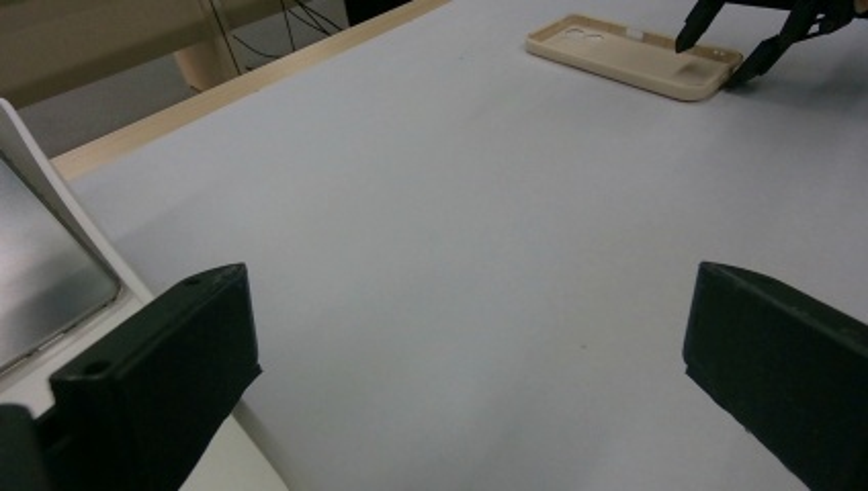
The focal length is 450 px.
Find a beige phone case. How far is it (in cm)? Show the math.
Pixel: (623, 54)
Endpoints: (532, 34), (725, 79)
Apparent size = √((725 - 532)² + (79 - 34)²) = 198 px
Real size ≈ 17.3 cm
Depth = focal length · real size / apparent size = 450 · 17.3 / 198 = 39.3 cm
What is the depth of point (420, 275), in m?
0.236
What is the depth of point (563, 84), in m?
0.372
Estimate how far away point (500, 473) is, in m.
0.164
